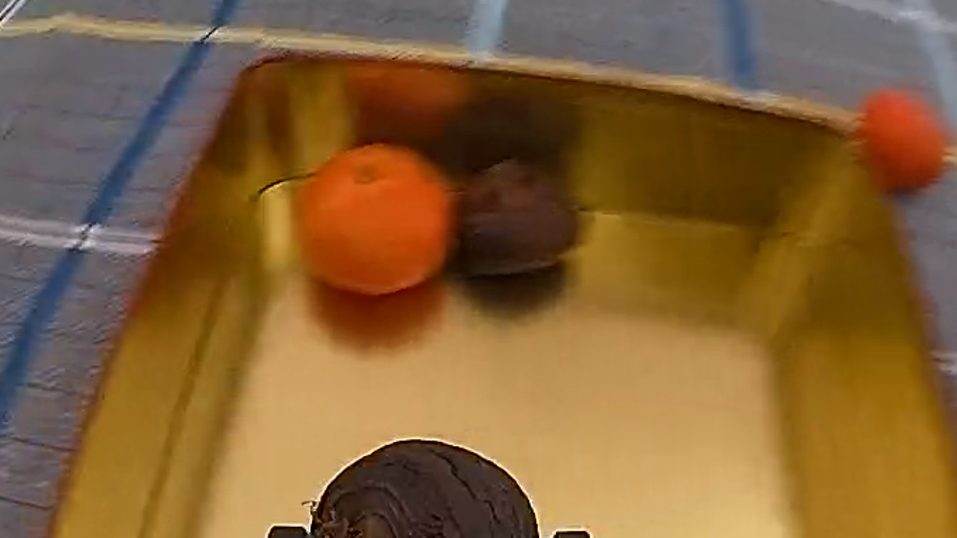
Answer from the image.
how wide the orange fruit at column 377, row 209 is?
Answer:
Approximately 4.1 centimeters.
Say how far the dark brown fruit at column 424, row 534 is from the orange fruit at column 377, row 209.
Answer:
Approximately 12.3 centimeters.
